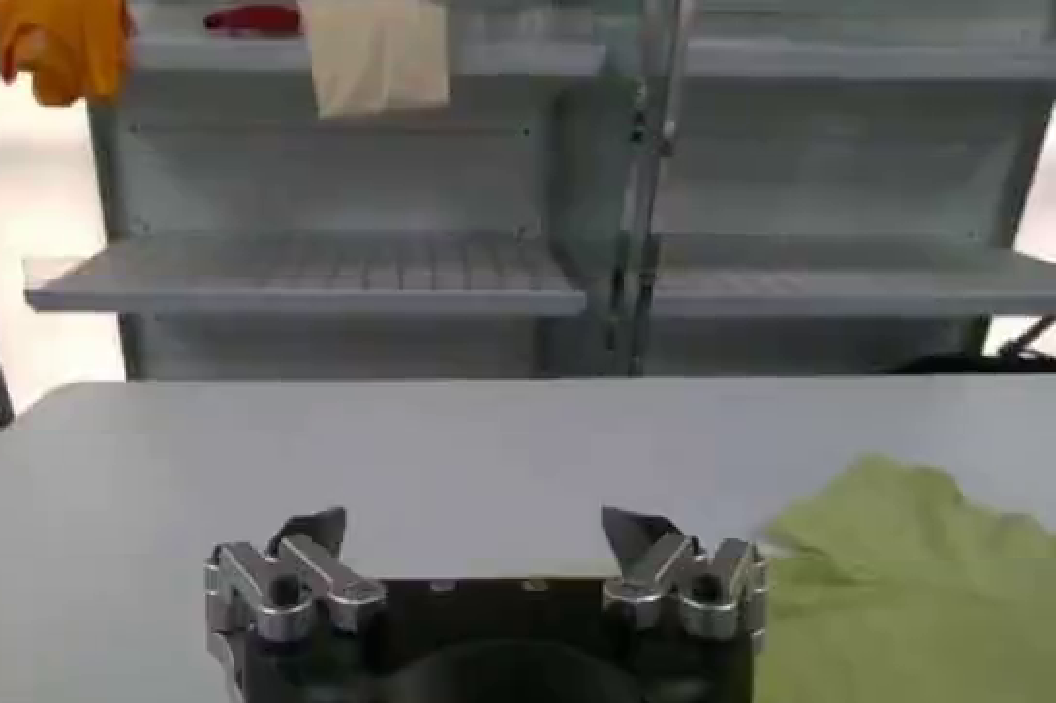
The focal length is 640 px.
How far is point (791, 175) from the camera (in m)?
1.336
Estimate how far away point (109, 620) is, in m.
0.322
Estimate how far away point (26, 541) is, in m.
0.374
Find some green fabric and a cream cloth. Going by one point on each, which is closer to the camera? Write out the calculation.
Green fabric: at (911, 597), depth ≈ 34.2 cm
Cream cloth: at (378, 41), depth ≈ 88.6 cm
Depths: 34.2 < 88.6
Closer to the camera: green fabric
